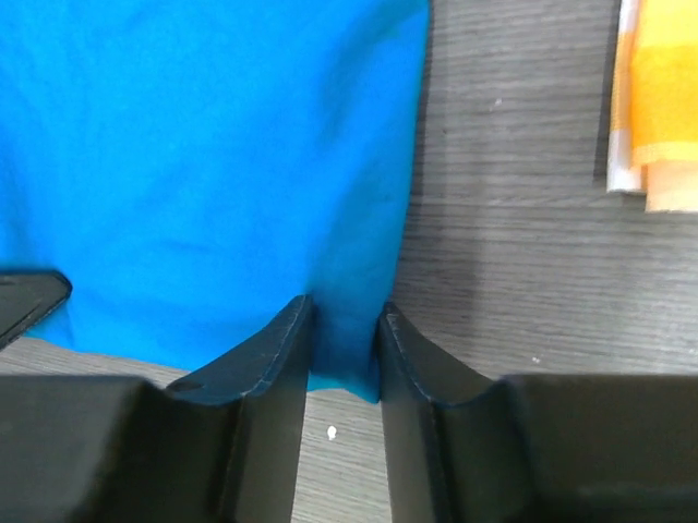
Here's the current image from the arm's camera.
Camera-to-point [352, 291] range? approximately 14.6 cm
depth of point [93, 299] approximately 19.6 cm
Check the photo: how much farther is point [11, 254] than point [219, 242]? approximately 3.7 cm
